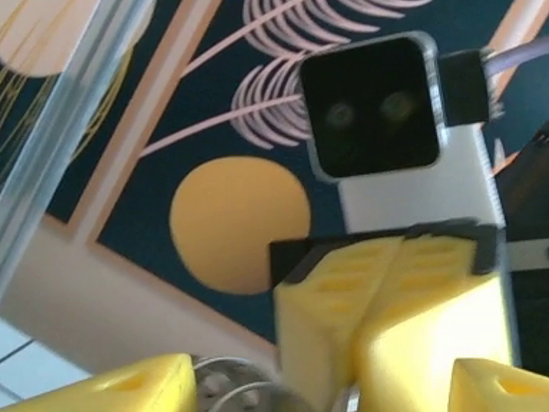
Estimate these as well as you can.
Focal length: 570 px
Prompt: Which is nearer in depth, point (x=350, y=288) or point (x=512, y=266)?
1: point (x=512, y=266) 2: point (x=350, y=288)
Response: 2

